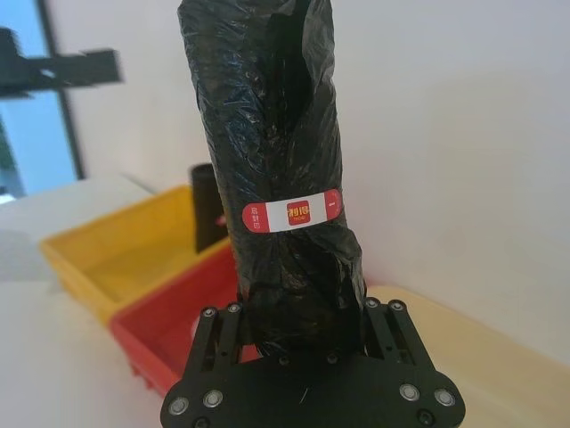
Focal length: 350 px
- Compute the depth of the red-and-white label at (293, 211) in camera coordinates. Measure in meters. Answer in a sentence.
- From where the picture was taken, the red-and-white label at (293, 211) is about 0.11 meters away.
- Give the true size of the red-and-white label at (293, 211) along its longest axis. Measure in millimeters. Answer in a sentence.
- Judging from the image, the red-and-white label at (293, 211) is about 35 millimeters long.
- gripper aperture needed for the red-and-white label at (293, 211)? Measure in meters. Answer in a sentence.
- The red-and-white label at (293, 211) has a width of 0.01 meters.
